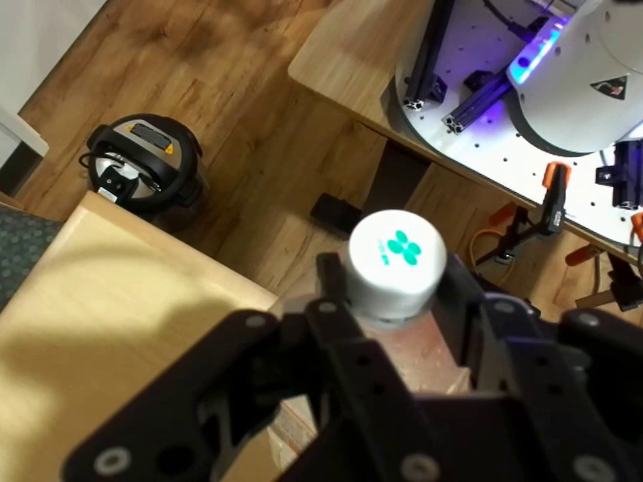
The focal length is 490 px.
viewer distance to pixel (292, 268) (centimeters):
141.6
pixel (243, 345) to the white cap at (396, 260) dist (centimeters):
6.0
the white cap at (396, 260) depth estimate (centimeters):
15.1
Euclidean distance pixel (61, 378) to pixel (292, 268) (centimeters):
86.0
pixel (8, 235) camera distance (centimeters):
95.6
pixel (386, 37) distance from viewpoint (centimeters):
69.3
